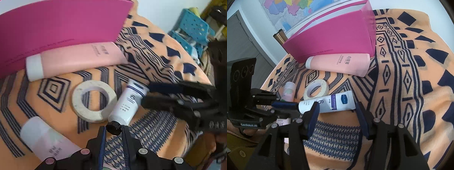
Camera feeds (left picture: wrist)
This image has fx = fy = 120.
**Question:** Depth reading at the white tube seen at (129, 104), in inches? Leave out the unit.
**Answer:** 6

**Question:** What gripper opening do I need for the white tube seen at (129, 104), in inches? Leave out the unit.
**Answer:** 1

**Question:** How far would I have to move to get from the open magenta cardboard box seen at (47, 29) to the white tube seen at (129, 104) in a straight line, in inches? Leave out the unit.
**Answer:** 6

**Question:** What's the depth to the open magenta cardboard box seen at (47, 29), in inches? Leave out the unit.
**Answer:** 5

